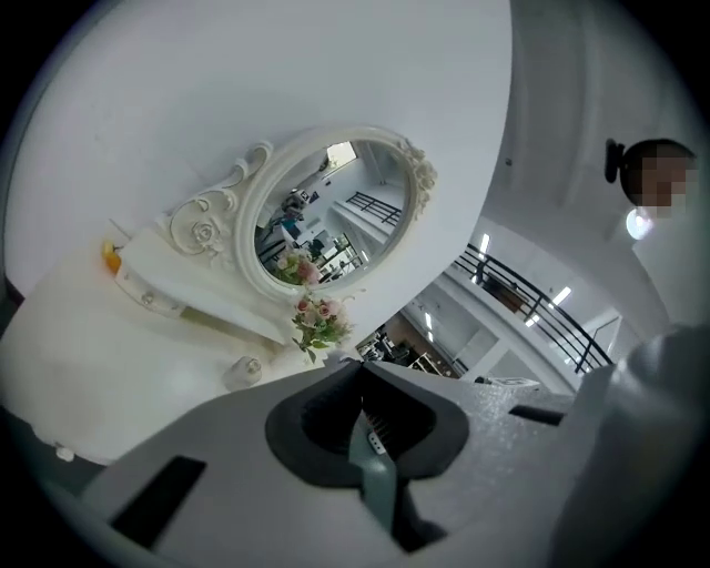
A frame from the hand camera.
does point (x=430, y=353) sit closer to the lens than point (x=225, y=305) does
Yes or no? No
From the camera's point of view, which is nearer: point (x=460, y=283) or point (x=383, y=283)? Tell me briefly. Between point (x=383, y=283) and point (x=460, y=283), the nearer to the camera turns out to be point (x=383, y=283).
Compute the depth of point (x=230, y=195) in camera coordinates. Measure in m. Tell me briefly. In camera coordinates, point (x=230, y=195) has a depth of 0.29 m.
